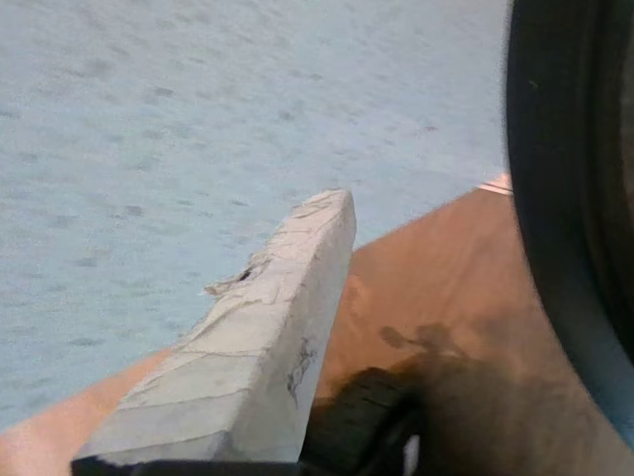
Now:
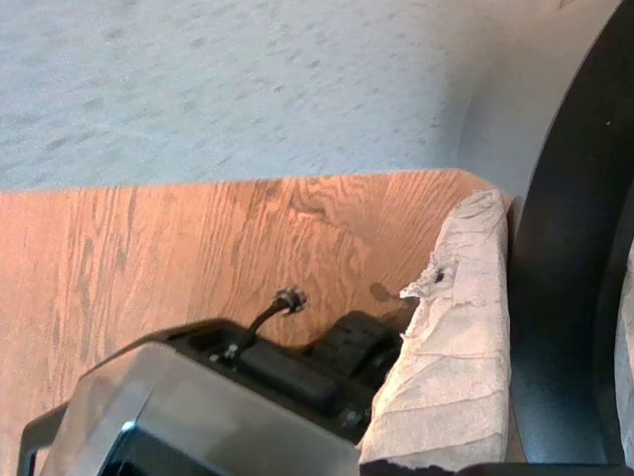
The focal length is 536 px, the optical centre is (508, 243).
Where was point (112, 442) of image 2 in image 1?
out of view
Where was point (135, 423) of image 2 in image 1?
out of view
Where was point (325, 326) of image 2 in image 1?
[343, 377]
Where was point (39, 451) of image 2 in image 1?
out of view
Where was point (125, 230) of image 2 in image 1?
hidden
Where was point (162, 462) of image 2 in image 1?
out of view
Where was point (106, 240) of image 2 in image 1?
hidden
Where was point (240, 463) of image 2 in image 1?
out of view
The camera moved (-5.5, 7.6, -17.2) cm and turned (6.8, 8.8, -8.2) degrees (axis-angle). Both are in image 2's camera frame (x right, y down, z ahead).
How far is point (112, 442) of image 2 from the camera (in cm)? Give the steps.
Same point in image 1: out of view, so can't triangulate
Depth ≈ 51.8 cm
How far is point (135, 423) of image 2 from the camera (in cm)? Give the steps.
Same point in image 1: out of view, so can't triangulate
Depth ≈ 50.5 cm
